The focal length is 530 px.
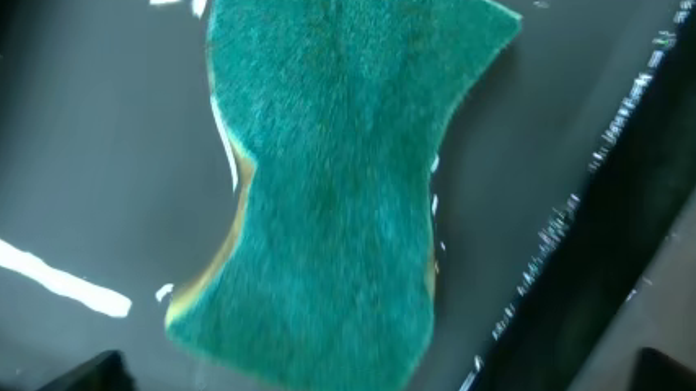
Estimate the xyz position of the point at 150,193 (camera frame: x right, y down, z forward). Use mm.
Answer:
(-58, -1, 160)

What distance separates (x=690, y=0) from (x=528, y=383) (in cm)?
12.5

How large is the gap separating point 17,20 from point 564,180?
0.163m

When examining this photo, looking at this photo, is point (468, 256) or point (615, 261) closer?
point (615, 261)

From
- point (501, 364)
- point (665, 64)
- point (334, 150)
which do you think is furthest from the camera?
point (501, 364)

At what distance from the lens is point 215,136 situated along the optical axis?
0.156 meters

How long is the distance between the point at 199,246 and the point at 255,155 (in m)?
0.049

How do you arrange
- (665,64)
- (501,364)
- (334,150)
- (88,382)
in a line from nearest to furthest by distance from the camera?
1. (88,382)
2. (334,150)
3. (665,64)
4. (501,364)

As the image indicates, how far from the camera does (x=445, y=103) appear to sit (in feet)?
0.418

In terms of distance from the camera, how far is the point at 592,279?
150 mm

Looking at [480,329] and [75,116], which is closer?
[75,116]

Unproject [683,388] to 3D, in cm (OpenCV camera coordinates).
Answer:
(5.0, 2.9, 7.5)

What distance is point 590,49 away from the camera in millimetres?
152

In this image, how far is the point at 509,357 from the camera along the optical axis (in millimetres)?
171

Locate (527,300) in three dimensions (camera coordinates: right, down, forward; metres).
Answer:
(0.059, 0.035, 0.172)

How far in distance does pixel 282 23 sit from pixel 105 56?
58mm

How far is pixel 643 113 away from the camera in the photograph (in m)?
0.153

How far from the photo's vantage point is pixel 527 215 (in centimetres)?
16.6

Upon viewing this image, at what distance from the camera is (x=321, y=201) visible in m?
0.133

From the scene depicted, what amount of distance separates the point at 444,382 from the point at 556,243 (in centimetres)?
6.2

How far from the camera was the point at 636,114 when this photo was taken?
155mm

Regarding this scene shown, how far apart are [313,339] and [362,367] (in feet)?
0.053

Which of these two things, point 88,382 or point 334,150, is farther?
point 334,150
